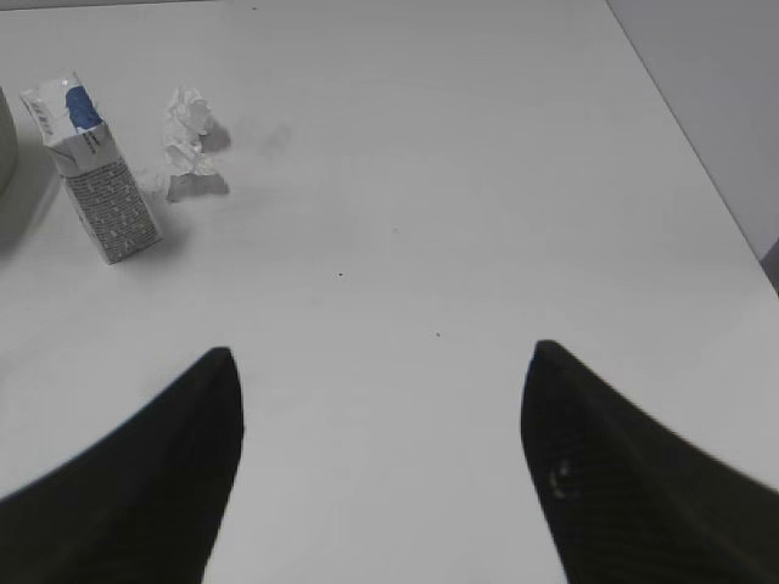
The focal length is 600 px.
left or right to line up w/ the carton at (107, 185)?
left
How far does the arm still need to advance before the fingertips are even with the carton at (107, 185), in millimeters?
262
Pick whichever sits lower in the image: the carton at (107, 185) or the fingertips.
the fingertips
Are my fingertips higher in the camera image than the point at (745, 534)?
yes
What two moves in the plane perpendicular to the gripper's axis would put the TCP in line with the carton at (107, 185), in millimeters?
left: 166; down: 33
